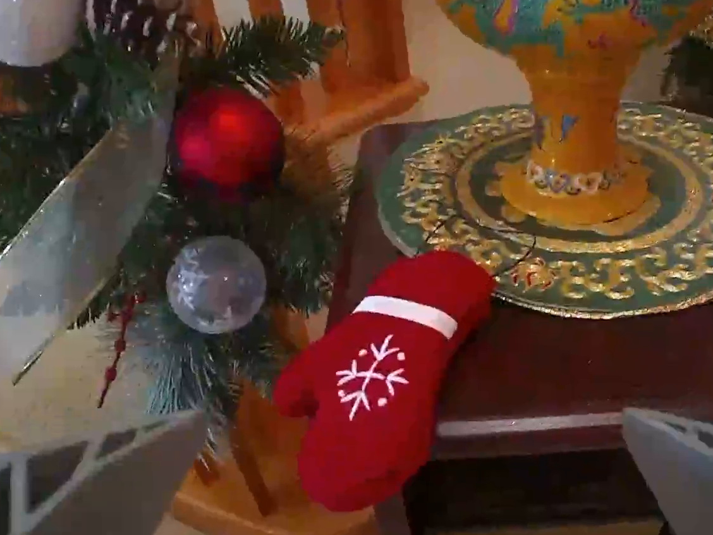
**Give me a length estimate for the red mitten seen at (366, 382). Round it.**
12 cm

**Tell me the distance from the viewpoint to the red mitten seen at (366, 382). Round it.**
24 cm

